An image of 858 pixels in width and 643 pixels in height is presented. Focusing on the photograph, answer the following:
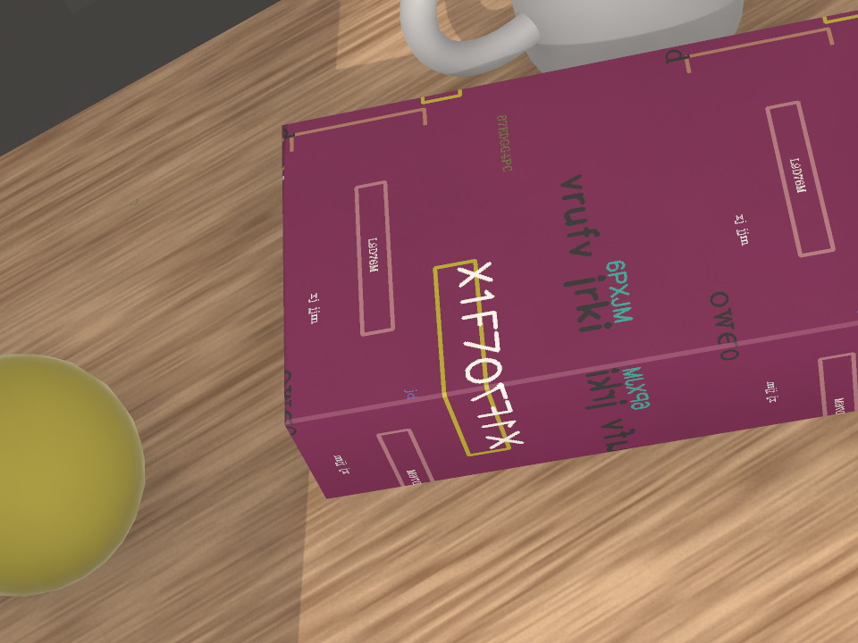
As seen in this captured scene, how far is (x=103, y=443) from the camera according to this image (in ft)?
1.42

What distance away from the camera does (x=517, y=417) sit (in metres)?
0.43

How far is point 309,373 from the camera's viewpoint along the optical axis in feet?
1.43

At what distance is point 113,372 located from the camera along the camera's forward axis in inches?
19.63

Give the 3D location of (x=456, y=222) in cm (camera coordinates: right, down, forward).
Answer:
(0.7, -2.5, 45.1)

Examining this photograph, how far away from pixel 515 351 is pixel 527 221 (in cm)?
3.9

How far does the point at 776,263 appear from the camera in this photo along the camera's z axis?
422 mm

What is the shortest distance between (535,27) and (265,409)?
134mm

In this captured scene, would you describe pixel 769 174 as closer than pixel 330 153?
Yes

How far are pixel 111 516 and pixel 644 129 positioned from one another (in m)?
0.17

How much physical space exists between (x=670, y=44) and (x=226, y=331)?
0.486 ft

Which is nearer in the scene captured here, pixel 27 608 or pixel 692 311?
pixel 692 311

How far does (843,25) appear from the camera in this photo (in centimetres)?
45.9

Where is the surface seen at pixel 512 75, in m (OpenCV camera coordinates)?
(0.025, -0.073, 0.528)

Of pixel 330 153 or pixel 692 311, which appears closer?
pixel 692 311

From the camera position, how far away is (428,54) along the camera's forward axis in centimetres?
48.9

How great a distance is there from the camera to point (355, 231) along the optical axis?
0.46 metres

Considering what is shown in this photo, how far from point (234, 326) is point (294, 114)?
7.7 centimetres

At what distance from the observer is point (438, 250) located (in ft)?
1.47

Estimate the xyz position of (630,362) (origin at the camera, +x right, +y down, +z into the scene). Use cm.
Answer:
(4.7, 0.9, 41.6)

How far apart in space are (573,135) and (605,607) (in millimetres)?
121
